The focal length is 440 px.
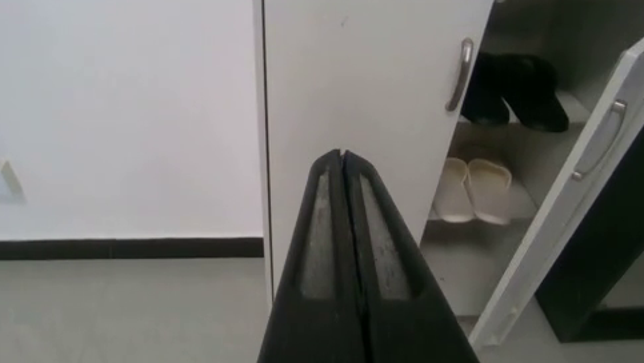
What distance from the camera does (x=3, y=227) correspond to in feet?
3.410

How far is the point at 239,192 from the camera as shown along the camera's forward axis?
1024 millimetres

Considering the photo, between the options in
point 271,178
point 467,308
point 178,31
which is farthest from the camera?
point 467,308

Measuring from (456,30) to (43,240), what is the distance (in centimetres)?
107.5

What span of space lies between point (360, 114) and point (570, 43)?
0.453m

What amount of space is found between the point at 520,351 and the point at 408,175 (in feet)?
2.166

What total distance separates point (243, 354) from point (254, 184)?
384mm

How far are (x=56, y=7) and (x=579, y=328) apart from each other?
1223 millimetres

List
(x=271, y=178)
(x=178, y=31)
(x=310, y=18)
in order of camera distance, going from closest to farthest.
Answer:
(x=310, y=18), (x=271, y=178), (x=178, y=31)

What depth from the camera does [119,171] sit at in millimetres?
955

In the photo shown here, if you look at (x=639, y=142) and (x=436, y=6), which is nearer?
(x=436, y=6)

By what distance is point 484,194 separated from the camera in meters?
0.853

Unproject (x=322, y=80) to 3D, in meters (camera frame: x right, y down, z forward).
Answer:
(-0.001, -0.119, 0.518)

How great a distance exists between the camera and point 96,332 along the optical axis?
3.238 ft

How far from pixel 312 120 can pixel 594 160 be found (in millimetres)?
393

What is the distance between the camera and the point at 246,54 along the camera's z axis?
2.572 ft

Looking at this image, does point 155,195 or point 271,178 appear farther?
point 155,195

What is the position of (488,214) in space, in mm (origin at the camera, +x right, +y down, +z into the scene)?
(303, 60, 807)

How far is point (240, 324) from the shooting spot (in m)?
1.025

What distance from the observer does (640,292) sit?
3.072 feet

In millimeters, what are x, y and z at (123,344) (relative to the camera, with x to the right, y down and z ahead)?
(-452, 371, 971)

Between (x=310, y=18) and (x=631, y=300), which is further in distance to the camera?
(x=631, y=300)

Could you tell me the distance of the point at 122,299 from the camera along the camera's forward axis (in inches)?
41.35
